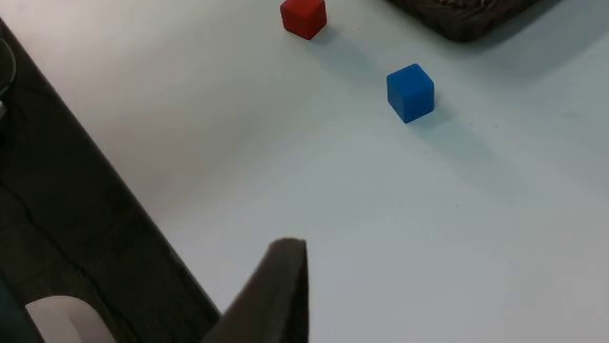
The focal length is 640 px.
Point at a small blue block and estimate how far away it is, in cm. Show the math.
Location: (410, 84)
Endpoints: (399, 69), (422, 115)
Size in pixels = √((422 − 399)² + (115 − 69)²) = 51 px
True size ≈ 4.0 cm
Distance from the camera = focal length × true size / size in pixels = 640 × 4.0 / 51 = 50.2 cm
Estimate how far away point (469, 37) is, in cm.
54.4
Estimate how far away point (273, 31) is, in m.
0.585
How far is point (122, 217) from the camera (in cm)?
138.6
